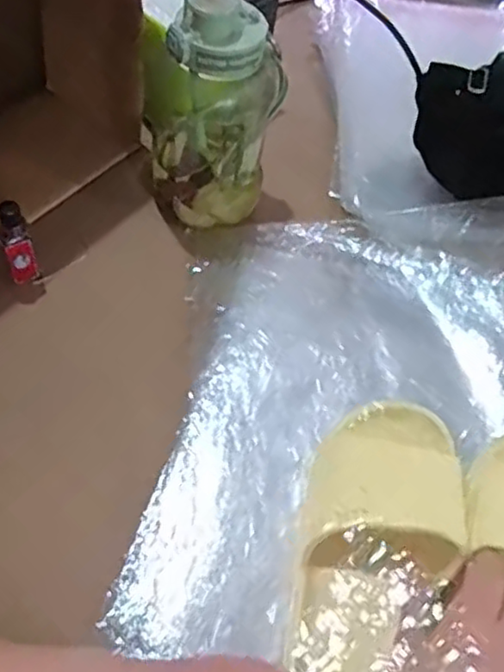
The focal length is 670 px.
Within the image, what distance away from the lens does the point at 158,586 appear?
1.533ft

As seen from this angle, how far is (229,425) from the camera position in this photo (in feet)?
1.735

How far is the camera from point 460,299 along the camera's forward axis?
61.4cm

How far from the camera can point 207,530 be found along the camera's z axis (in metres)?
0.489

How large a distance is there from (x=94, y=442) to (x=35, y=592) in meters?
0.144

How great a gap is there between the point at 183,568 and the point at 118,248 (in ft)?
0.928

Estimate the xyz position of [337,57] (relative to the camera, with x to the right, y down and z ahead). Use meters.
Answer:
(0.097, -0.321, 0.766)

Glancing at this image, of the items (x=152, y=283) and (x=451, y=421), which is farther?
(x=152, y=283)

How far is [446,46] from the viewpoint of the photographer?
807 mm

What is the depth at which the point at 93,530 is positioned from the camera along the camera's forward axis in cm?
63.5

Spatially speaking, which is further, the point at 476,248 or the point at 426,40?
the point at 426,40

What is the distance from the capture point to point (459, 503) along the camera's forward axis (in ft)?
1.575

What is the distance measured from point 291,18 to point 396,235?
36.3 centimetres

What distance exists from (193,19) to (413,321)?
31.0 centimetres

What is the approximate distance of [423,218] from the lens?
0.631m

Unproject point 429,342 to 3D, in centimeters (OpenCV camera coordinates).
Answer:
(15.0, 0.4, 58.9)

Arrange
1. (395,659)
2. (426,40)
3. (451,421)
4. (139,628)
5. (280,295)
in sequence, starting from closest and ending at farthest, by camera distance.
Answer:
(395,659) < (139,628) < (451,421) < (280,295) < (426,40)

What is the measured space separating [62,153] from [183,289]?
0.612 ft

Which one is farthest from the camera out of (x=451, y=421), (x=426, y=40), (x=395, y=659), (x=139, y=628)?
(x=426, y=40)

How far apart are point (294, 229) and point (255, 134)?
0.104 m

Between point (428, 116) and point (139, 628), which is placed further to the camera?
point (428, 116)

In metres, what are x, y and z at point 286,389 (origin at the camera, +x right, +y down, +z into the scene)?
(0.027, 0.042, 0.553)

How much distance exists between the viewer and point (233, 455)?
0.519 meters
